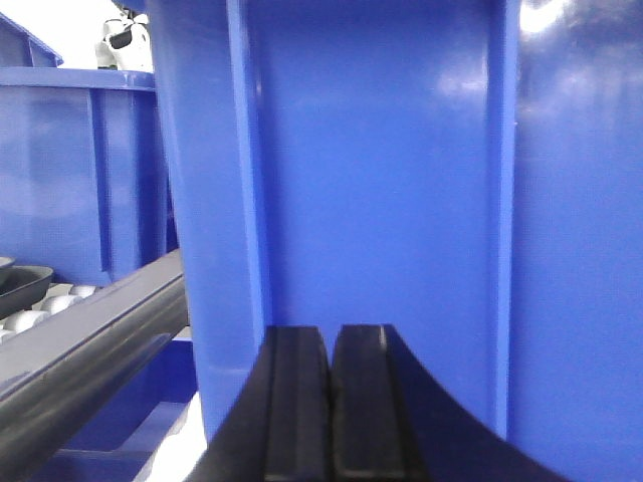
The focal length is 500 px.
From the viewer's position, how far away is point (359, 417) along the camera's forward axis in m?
0.08

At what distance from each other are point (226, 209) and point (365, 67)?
0.06 m

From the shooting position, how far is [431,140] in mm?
143

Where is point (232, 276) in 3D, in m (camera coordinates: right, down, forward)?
(-0.028, 0.017, 0.158)

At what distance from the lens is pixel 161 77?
14.9 centimetres

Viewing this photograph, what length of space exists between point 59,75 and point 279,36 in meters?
0.31

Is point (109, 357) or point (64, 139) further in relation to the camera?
point (64, 139)

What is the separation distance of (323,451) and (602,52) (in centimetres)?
12.4

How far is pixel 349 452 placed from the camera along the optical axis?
2.78 inches

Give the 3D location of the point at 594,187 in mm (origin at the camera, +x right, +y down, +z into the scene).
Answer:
(77, -10, 141)

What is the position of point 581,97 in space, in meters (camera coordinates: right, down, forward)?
(0.071, -0.034, 0.136)

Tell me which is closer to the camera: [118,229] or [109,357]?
[109,357]

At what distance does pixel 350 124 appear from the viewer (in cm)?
14.4

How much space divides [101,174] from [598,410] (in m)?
0.37

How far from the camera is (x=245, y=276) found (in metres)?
0.16

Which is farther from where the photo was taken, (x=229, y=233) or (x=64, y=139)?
(x=64, y=139)

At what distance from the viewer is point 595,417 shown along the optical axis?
15.6cm

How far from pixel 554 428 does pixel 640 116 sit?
3.81 inches

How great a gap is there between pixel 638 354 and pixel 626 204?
0.05 meters

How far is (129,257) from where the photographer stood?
16.30 inches

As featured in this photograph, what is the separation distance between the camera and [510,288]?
15.0 centimetres

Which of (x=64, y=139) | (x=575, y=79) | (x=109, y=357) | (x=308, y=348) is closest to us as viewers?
(x=308, y=348)

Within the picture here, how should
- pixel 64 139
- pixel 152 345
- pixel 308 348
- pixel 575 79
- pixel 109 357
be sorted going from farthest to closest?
1. pixel 64 139
2. pixel 152 345
3. pixel 109 357
4. pixel 575 79
5. pixel 308 348
